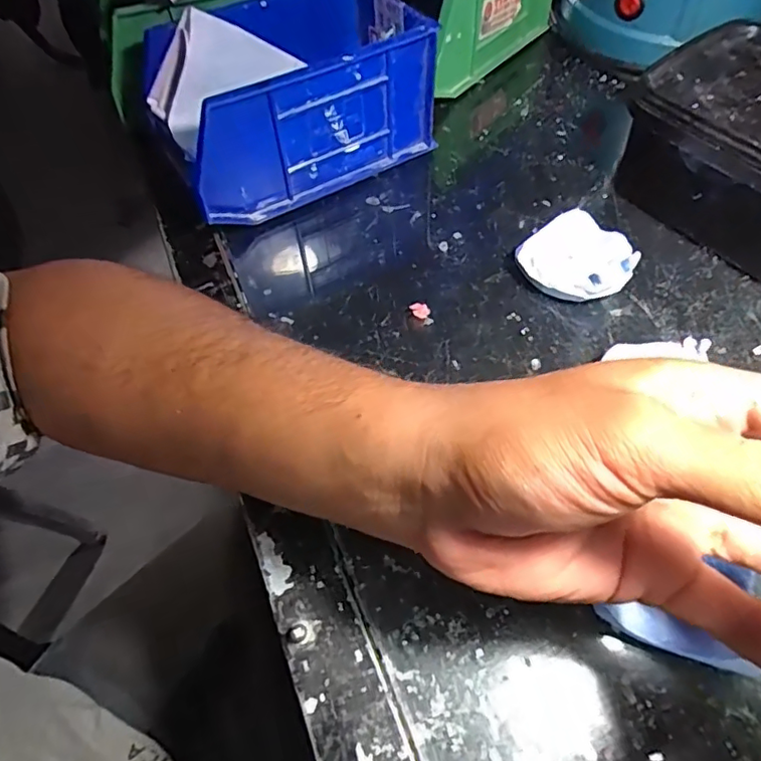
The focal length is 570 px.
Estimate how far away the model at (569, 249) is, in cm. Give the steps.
Edge pixels: (544, 225), (613, 295)
Physical size ≈ 5.7 cm
Apparent size = √((613 - 544)² + (295 - 225)²) = 98 px
Distance from the camera = focal length × physical size / apparent size = 570 × 5.7 / 98 = 33.2 cm
